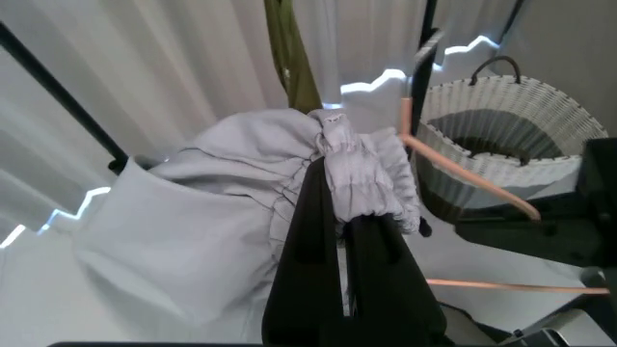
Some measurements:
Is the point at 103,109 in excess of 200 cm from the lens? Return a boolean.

false

